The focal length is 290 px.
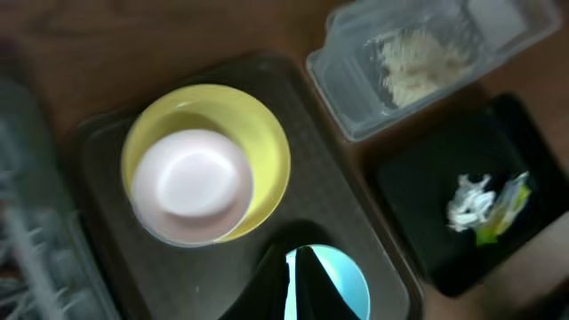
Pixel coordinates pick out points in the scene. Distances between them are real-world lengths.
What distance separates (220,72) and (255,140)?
0.334ft

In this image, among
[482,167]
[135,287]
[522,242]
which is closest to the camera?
[135,287]

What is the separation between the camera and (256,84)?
381mm

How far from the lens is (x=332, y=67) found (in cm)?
40.2

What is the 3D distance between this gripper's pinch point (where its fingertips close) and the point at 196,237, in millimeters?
247

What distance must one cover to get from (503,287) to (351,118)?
12.43 inches

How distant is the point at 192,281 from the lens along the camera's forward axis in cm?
32.0

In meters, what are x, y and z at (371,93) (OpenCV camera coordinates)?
(0.118, -0.094, 0.405)

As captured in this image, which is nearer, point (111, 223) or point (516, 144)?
point (111, 223)

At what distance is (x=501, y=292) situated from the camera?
1.294 feet

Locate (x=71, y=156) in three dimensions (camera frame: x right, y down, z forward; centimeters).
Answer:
(-24.2, -0.5, 32.0)

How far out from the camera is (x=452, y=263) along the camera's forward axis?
1.262 feet

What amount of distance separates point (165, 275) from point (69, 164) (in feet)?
0.54

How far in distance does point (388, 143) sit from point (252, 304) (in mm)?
377

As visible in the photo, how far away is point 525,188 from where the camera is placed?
16.76 inches

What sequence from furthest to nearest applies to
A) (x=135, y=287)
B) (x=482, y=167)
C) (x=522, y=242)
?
1. (x=482, y=167)
2. (x=522, y=242)
3. (x=135, y=287)

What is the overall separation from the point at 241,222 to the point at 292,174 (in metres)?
0.09

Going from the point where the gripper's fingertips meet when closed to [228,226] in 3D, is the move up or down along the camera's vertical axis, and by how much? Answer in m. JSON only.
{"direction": "down", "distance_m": 0.041}

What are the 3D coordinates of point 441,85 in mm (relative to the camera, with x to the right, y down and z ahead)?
(229, -111, 427)

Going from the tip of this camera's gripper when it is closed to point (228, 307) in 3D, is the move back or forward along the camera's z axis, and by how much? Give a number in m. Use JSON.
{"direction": "back", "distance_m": 0.037}

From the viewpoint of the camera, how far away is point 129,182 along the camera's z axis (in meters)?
0.32

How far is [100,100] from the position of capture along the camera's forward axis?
1.114 feet

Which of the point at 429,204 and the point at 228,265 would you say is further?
the point at 429,204

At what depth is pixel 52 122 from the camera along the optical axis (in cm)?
32.4

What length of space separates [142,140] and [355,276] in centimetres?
28.6

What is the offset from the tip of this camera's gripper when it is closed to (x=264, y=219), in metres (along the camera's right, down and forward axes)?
(-0.025, 0.034, 0.237)
